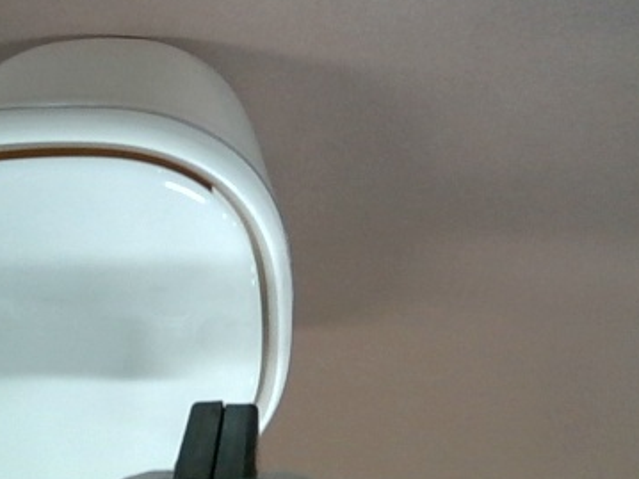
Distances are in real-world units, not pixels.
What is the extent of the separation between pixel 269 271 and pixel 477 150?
0.586 feet

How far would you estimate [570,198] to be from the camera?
0.363 m

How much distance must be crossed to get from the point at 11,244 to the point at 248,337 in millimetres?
73

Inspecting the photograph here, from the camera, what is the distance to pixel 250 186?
7.53 inches

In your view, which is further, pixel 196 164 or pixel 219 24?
pixel 219 24

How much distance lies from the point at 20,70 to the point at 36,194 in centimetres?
8.3

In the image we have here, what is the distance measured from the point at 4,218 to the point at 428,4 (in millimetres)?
208

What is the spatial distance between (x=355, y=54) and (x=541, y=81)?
92mm

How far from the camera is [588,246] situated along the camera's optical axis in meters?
0.379

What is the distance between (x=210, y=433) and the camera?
0.449 feet

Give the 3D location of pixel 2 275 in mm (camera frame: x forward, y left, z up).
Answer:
(186, 88, -10)

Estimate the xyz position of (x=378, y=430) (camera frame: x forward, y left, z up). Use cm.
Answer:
(41.9, -3.4, -11.2)

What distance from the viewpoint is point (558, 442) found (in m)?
0.445

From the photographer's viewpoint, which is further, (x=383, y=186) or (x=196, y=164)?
(x=383, y=186)

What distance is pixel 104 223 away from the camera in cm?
18.3

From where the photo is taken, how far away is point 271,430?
1.338 ft

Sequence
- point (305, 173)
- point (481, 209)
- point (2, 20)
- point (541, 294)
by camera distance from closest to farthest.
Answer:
point (2, 20), point (305, 173), point (481, 209), point (541, 294)

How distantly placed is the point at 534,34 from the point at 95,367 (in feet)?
0.794

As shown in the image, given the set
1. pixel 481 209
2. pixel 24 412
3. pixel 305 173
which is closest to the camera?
pixel 24 412

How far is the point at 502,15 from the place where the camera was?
12.25 inches

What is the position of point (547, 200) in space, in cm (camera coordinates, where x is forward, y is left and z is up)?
(36.1, -11.7, 2.1)

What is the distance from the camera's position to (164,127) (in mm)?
188

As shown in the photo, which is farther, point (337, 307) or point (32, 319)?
point (337, 307)
